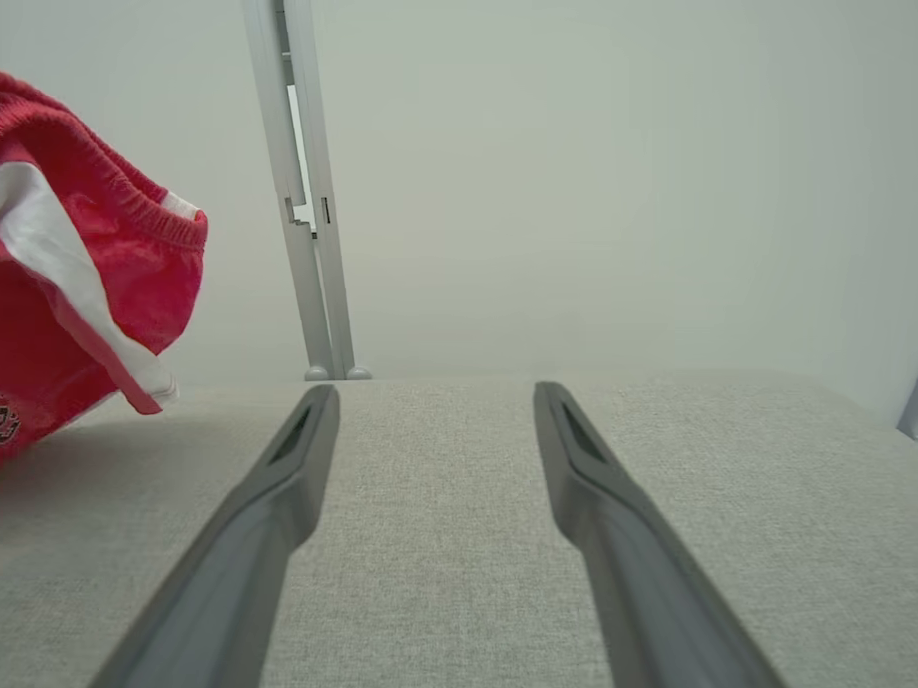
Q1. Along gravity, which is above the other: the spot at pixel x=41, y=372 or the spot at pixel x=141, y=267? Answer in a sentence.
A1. It's the spot at pixel x=141, y=267.

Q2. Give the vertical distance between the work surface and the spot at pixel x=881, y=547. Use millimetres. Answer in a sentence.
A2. Its height is 0 mm.

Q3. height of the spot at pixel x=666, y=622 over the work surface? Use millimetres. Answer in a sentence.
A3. Its height is 153 mm.

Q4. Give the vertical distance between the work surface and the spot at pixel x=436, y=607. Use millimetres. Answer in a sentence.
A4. It's 0 mm up.

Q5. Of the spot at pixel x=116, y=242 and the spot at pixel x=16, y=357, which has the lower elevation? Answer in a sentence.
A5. The spot at pixel x=16, y=357 is lower.

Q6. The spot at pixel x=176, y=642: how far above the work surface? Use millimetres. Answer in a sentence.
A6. Its height is 159 mm.

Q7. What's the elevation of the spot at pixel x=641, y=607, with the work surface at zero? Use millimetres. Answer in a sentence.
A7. It's 153 mm up.

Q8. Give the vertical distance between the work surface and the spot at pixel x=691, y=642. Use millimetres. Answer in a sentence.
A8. It's 154 mm up.

